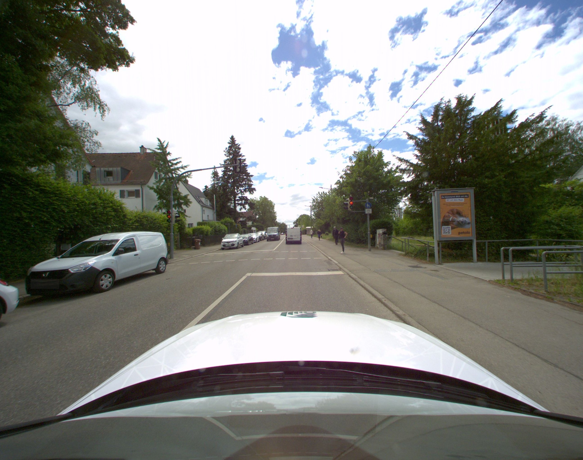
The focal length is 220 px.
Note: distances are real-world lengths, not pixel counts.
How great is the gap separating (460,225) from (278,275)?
288 inches

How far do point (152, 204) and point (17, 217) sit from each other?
63.8 ft

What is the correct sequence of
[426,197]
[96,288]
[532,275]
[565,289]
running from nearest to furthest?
[565,289]
[532,275]
[96,288]
[426,197]

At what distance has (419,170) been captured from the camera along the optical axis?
10.5 meters

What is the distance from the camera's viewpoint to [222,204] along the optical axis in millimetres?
52148

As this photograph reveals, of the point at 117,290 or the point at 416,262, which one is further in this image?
the point at 416,262

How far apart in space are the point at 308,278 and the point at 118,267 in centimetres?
606

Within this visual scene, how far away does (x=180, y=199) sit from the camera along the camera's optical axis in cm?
2579

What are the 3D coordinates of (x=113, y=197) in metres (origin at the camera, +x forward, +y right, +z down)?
(11.08, -9.27, -1.54)

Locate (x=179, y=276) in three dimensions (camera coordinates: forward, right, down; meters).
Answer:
(8.01, -4.26, 1.75)

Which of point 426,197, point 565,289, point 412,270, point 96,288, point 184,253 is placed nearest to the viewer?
point 565,289

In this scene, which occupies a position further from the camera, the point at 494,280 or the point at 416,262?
the point at 416,262

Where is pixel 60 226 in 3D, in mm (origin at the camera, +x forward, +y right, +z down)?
(8669, -9351, -100)

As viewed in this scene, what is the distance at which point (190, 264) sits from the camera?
11686mm

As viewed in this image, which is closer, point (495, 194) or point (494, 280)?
point (494, 280)

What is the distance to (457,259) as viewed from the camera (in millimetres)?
8998

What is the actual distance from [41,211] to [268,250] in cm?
1214

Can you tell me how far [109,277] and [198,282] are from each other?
2.66 metres

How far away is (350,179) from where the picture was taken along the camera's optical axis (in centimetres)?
1918

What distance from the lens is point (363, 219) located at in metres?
19.0

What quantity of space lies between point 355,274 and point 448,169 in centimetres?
702

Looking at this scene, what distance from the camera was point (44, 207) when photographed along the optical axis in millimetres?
7982

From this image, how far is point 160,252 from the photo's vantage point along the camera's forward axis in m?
9.23
